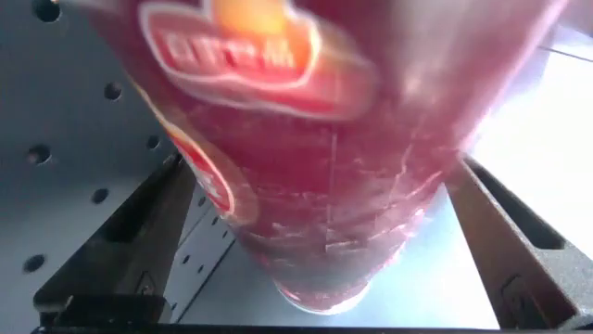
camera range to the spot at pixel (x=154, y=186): 0.095 metres
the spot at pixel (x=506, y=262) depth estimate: 0.085 metres
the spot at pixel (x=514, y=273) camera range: 0.082 metres
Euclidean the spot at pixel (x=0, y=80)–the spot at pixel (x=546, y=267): 0.134 metres
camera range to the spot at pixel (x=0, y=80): 0.068 metres
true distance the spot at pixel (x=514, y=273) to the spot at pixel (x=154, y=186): 0.108 metres
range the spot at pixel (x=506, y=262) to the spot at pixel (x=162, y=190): 0.105 metres
